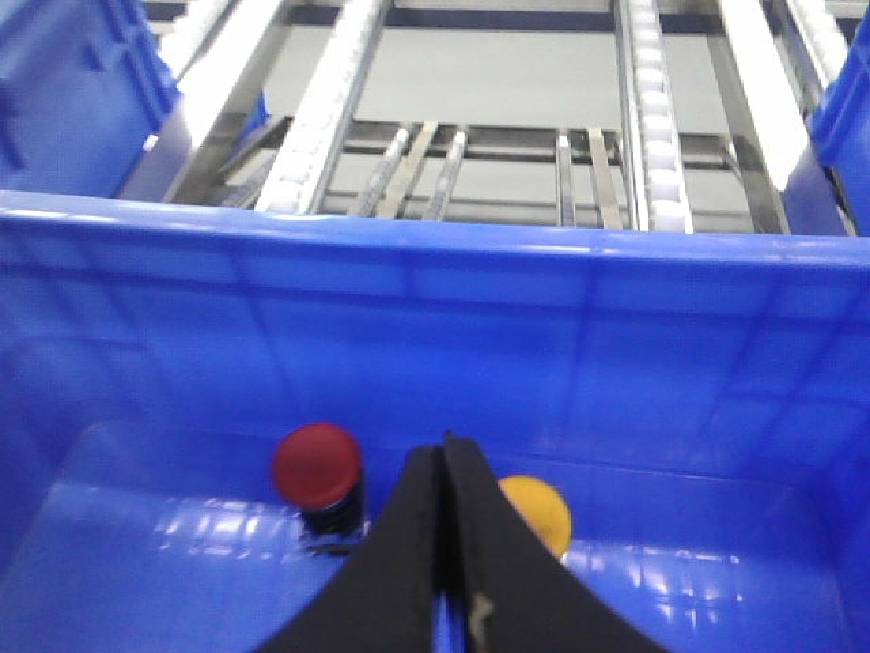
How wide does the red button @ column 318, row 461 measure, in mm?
36 millimeters
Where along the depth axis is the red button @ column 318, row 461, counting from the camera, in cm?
27.8 centimeters
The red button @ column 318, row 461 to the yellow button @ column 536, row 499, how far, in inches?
3.6 inches
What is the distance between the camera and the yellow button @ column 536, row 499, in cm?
26.1 centimeters
